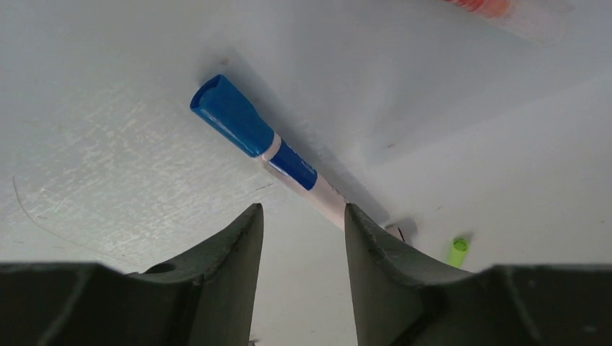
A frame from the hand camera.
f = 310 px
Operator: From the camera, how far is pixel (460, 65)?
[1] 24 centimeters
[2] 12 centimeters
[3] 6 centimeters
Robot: 2
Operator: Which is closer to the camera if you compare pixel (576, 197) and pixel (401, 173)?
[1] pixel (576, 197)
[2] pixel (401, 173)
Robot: 2
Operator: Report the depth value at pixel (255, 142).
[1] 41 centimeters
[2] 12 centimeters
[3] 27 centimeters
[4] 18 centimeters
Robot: 2
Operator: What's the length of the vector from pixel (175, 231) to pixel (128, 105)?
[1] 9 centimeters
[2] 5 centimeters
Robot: 1
